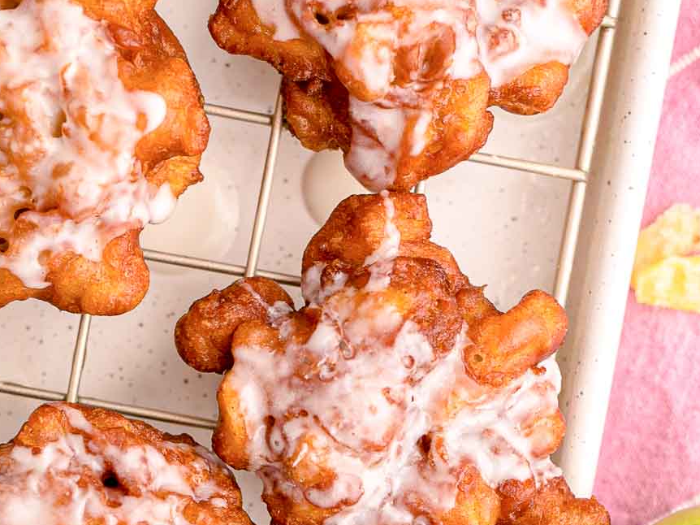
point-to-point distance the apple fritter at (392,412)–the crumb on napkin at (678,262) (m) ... 0.11
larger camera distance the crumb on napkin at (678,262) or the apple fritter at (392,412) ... crumb on napkin
